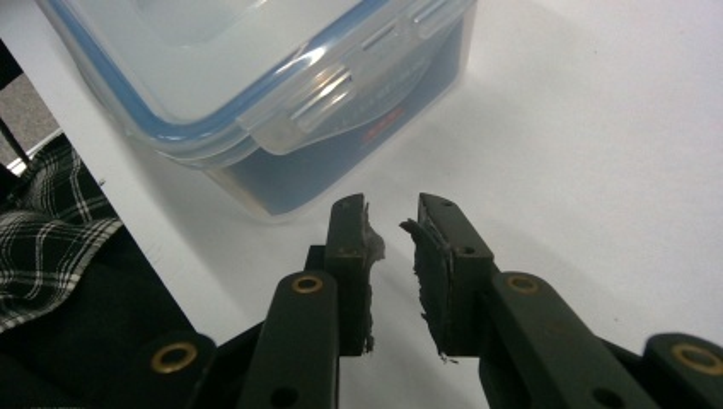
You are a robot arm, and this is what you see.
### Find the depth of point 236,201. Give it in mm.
159 millimetres.

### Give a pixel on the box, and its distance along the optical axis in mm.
256,84, 88 millimetres

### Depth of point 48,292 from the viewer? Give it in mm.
245 millimetres.

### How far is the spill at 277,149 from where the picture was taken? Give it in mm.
I can't find the spill in this picture.

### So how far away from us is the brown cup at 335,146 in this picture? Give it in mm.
This image doesn't seem to have a brown cup in it.

